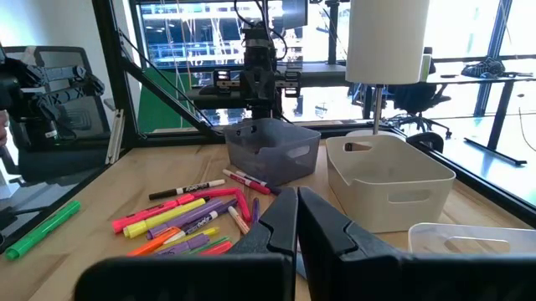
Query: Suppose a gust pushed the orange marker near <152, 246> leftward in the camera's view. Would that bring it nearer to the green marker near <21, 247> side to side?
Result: yes
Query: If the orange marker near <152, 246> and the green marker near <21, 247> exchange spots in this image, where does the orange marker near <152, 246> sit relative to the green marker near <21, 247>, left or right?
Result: left
